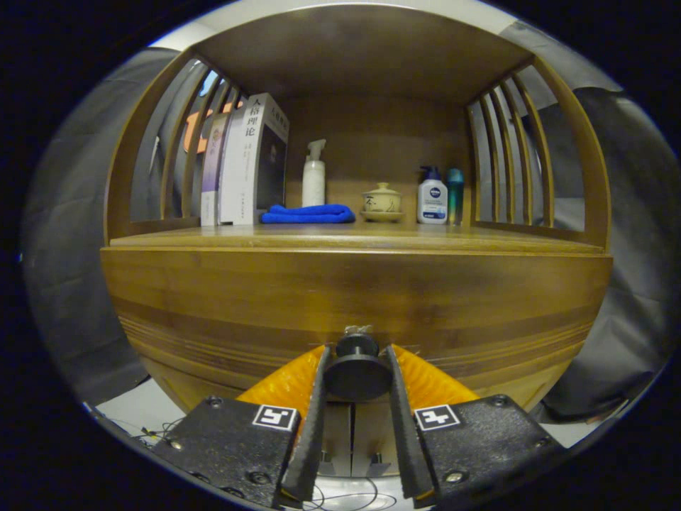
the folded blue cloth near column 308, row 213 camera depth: 345 mm.
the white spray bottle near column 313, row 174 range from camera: 427 mm.
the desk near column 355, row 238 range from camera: 136 mm.
